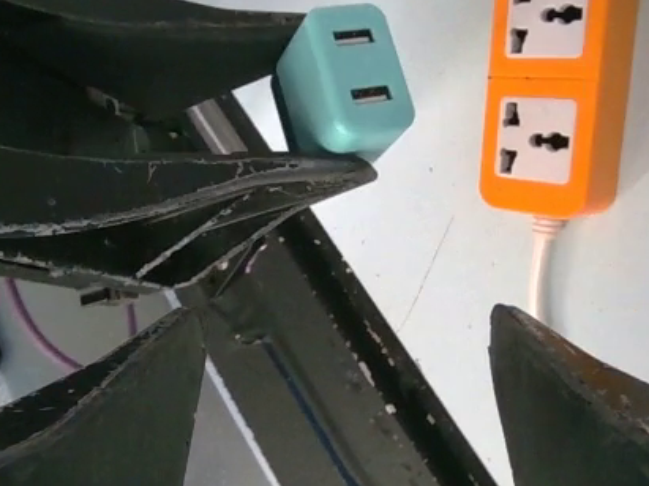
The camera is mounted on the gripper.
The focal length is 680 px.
Test: the teal plug at (345, 101) width greater than 100 millimeters? Answer: No.
